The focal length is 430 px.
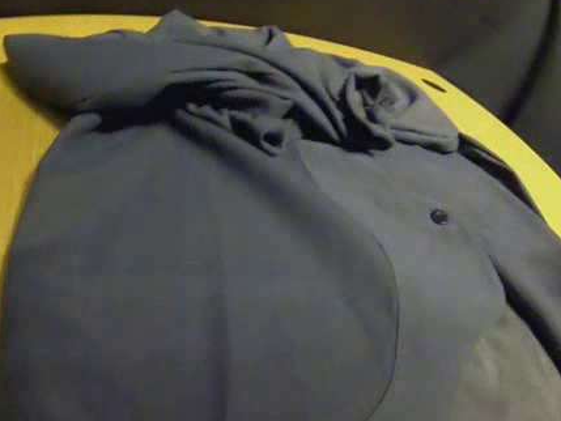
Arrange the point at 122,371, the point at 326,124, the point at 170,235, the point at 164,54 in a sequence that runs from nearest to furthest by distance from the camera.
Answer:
the point at 122,371 < the point at 170,235 < the point at 164,54 < the point at 326,124

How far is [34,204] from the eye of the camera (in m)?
0.197

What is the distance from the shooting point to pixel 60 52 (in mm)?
301

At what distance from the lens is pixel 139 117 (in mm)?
288

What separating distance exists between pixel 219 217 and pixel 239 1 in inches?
22.82

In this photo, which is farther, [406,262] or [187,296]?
[406,262]

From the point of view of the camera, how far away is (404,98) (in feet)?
1.587

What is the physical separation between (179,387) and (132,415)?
2.3 cm

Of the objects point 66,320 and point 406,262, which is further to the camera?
point 406,262

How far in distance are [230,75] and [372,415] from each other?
0.260 metres

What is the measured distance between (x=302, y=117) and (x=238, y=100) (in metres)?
0.054

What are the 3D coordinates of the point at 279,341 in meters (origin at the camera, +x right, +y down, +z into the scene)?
(0.002, 0.063, 0.177)

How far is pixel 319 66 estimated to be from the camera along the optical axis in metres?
0.379

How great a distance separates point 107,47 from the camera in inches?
12.04

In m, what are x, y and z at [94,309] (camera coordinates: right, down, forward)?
(-0.076, 0.047, 0.157)

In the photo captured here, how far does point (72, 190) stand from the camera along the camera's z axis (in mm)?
213

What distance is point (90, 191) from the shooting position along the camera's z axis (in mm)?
216

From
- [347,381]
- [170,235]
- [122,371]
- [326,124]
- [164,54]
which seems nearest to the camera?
[122,371]

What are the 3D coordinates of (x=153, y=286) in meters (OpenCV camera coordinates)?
(-0.056, 0.039, 0.177)

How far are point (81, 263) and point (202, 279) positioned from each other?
0.057 metres

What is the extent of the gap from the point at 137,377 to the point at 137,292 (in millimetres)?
46

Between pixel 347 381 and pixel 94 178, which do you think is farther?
pixel 94 178

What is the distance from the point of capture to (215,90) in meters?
0.296
